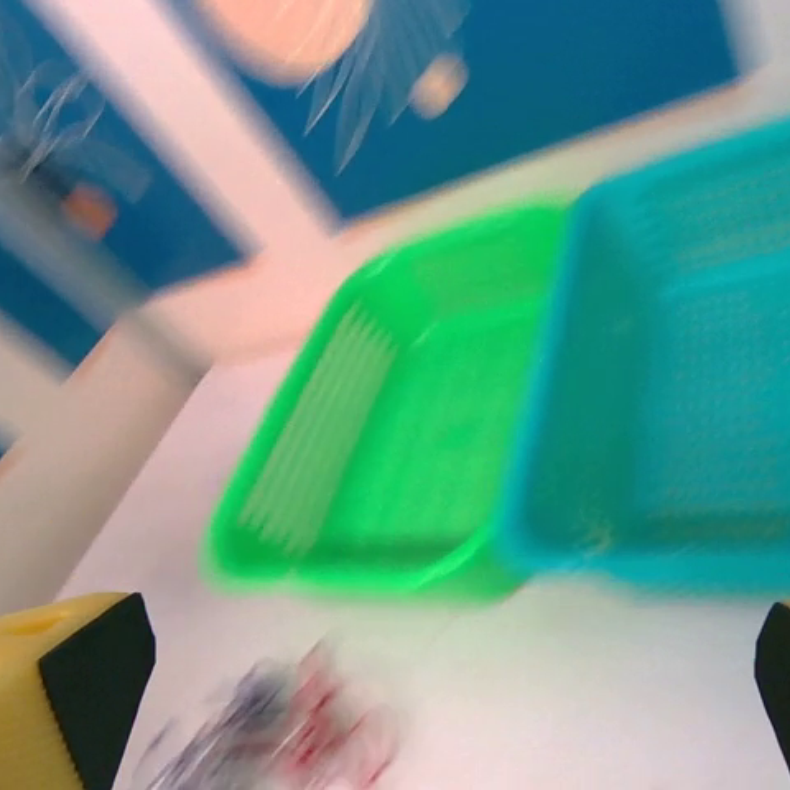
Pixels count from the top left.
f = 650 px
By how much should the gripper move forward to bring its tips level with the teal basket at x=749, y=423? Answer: 0.30 meters in the pointing direction.
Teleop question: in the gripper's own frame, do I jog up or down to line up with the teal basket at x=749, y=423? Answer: It's down.
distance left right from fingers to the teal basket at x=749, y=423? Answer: 0.19 meters to the right, roughly.
